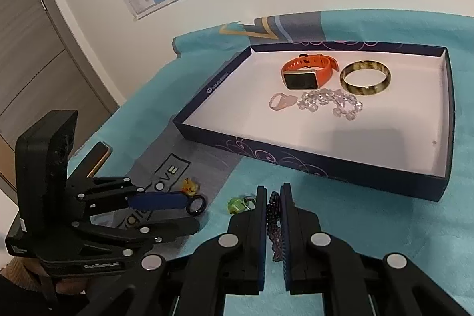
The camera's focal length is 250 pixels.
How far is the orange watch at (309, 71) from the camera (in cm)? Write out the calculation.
Actual size ≈ 6.3 cm
Edges: (281, 71), (332, 71)
Size in the image = 332 - 281 = 51 px
Depth = focal length * actual size / size in the image = 250 * 6.3 / 51 = 30.9 cm
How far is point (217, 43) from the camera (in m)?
0.53
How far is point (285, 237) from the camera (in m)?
0.08
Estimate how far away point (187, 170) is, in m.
0.27
